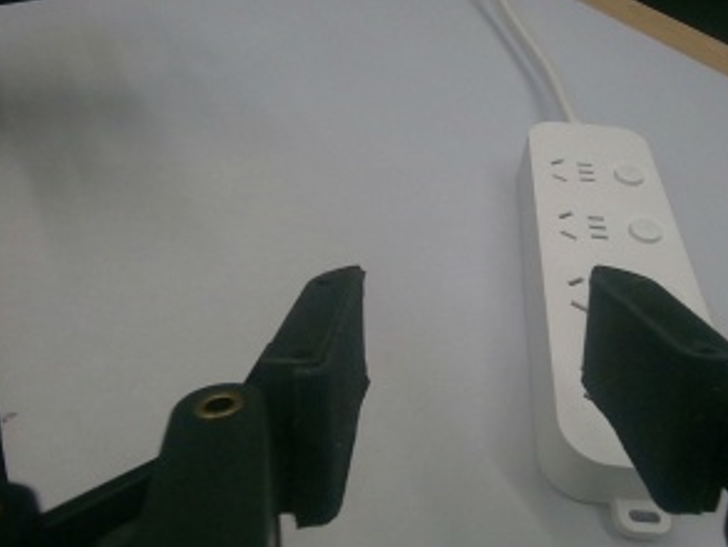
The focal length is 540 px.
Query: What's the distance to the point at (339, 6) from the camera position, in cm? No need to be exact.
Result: Looks like 48 cm.
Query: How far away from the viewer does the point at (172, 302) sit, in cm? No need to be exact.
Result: About 26 cm.
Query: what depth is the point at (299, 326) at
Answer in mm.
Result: The point at (299, 326) sits about 81 mm away.
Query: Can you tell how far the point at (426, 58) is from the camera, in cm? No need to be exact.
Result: Somewhere near 41 cm.
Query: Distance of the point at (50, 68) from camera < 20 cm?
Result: no
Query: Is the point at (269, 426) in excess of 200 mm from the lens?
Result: no
